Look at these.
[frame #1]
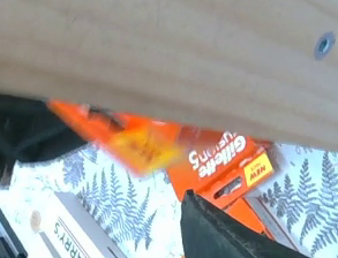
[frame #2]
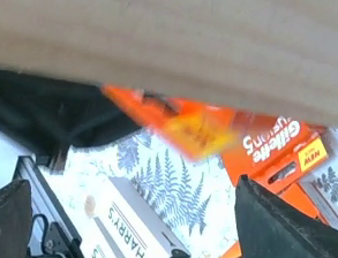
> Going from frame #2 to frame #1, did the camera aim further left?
no
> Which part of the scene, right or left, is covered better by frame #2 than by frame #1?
left
